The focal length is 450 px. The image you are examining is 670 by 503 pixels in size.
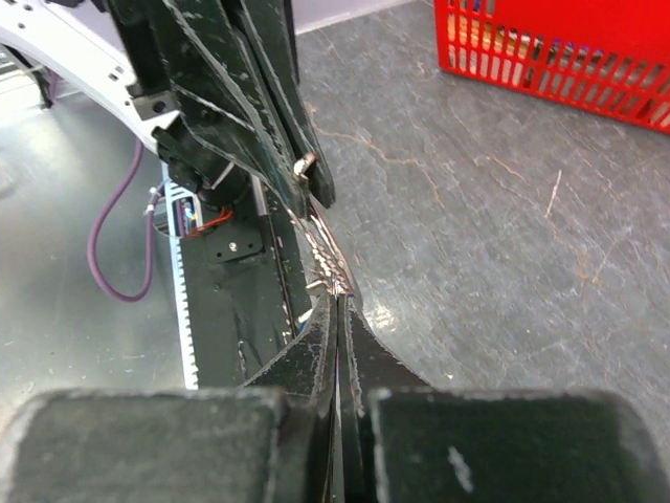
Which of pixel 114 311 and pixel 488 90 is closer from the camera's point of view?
pixel 114 311

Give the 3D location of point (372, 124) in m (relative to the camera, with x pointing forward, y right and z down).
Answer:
(0.603, 0.050, -0.170)

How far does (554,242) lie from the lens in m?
0.51

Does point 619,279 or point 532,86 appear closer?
point 619,279

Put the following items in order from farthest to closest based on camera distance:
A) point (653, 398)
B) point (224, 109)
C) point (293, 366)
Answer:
point (653, 398) → point (224, 109) → point (293, 366)

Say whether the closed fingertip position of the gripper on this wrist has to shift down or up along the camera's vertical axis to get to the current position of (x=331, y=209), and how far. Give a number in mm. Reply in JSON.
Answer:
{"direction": "up", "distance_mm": 71}

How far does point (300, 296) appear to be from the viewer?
1.728ft

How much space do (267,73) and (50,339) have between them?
1.709 ft

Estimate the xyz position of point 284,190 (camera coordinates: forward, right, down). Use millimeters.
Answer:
(172, -19, -23)

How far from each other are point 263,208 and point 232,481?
21.87 inches

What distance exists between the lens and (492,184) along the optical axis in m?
0.55

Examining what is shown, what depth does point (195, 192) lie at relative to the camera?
493 mm

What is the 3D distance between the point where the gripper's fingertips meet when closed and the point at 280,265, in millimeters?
400

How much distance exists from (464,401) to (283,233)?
0.54 m

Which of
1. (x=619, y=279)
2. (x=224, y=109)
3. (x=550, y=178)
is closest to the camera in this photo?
(x=224, y=109)

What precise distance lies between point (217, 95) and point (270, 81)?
0.110ft

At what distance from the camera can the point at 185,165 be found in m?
0.46

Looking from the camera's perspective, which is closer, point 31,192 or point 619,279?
point 619,279

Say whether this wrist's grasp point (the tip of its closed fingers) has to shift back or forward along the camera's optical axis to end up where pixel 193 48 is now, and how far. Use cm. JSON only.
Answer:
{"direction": "forward", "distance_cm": 2.9}

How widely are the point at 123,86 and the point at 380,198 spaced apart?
303 mm

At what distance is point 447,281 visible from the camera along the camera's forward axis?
507mm

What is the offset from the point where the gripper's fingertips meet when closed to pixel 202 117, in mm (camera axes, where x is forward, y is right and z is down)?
(49, -59, -77)

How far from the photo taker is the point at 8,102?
27.81 inches

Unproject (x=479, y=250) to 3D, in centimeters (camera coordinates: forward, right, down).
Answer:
(51.4, 16.7, -0.1)

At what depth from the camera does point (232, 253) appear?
0.55m

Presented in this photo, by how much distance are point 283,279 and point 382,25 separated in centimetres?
41.4

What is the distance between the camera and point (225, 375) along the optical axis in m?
0.49
